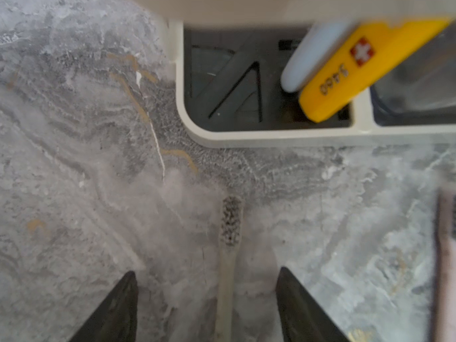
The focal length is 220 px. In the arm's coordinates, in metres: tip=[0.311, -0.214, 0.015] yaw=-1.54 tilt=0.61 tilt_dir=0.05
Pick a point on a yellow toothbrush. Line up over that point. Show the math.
Yellow toothbrush: at (379, 45)
Going straight down, the gripper lands at: (207, 275)
Offset right in the image ~ 0.044 m
Offset up in the image ~ 0.069 m
Image right, in the arm's axes = (cos(yaw), sin(yaw)) = (cos(-1.54), sin(-1.54)) = (0.031, -1.000)
Image up, in the arm's axes = (-sin(yaw), cos(yaw)) = (1.000, 0.031)
Move = offset right * image right + offset up * image up = 0.044 * (0.031, -1.000) + 0.069 * (1.000, 0.031) = (0.070, -0.042) m
New position = tip + move = (0.311, -0.214) + (0.070, -0.042) = (0.381, -0.256) m
Distance to move = sqrt(0.070**2 + (-0.042)**2) = 0.082 m
Lined up before moving (within 0.02 m)? 0.082 >= 0.02, so no
